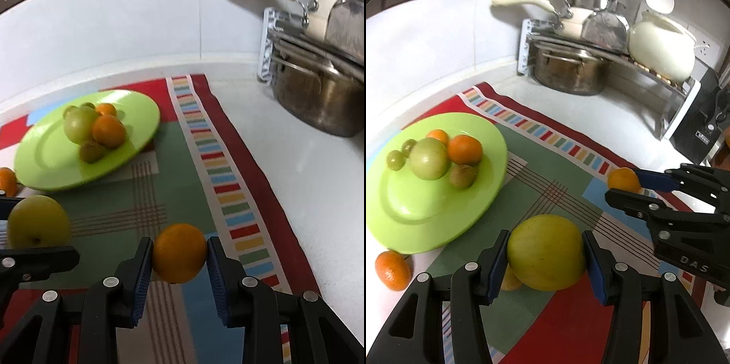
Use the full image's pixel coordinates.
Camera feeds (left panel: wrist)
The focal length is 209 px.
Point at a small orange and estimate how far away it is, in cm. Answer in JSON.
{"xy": [179, 253], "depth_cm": 10.3}
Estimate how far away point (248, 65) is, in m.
0.360
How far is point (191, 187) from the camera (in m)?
0.206
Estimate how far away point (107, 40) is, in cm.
28.9
